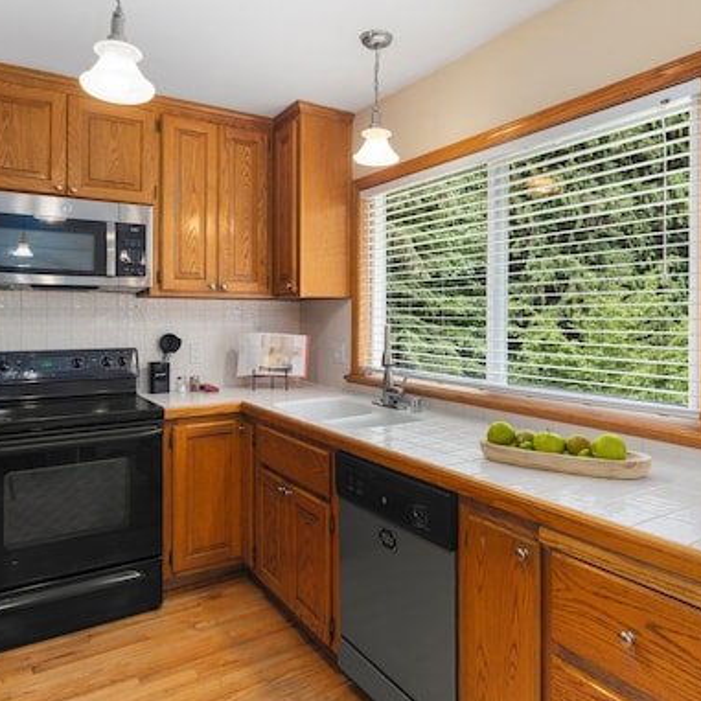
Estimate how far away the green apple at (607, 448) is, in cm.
157.1
